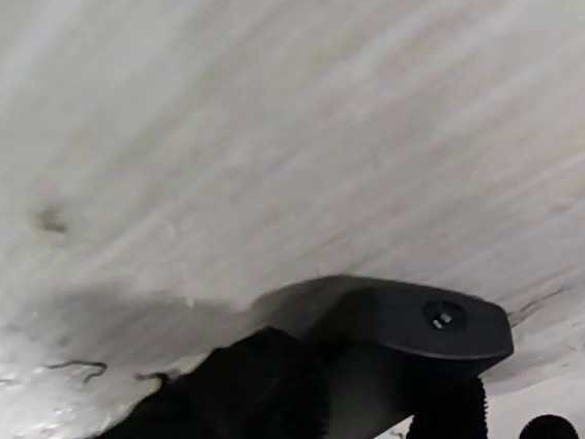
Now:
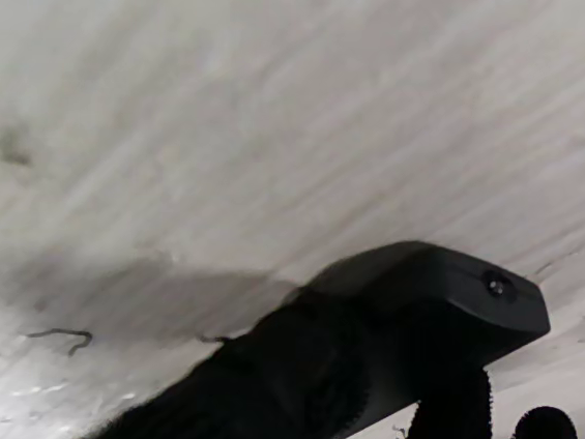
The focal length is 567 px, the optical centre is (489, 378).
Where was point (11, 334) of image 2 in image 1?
[32, 366]
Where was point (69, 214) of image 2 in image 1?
[96, 270]
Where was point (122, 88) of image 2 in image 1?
[153, 174]
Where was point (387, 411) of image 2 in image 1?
[380, 428]
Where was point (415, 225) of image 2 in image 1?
[410, 273]
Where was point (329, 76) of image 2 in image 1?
[337, 163]
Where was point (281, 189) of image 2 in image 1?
[289, 248]
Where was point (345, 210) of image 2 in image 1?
[346, 263]
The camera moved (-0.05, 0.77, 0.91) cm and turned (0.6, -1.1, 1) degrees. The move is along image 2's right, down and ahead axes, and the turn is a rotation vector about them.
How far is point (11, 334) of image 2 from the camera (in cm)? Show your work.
Same point in image 1: (32, 366)
Lens distortion: small
With the camera's turn undone = (32, 366) rotated by (-0.6, 1.1, -1) degrees = (50, 380)
Disparity in y = 380 − 334 = 46 px
Pixels from centre = 380 − 378 = 2 px
Depth = (focal length × move down − pixels from centre × move ahead) ÷ disparity = (567 × 0.77 − 2 × 0.91) ÷ 46 = (436.59 − 1.82) ÷ 46 = 434.77 ÷ 46 = 9.5 cm
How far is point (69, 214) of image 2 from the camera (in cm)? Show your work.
Same point in image 1: (96, 270)
Lens distortion: small
With the camera's turn undone = (96, 270) rotated by (-0.6, 1.1, -1) degrees = (111, 284)
Disparity in y = 284 − 214 = 70 px
Pixels from centre = 284 − 378 = -94 px
Depth = (focal length × move down − pixels from centre × move ahead) ÷ disparity = (567 × 0.77 − (-94) × 0.91) ÷ 70 = (436.59 − (-85.54)) ÷ 70 = 522.13 ÷ 70 = 7.5 cm
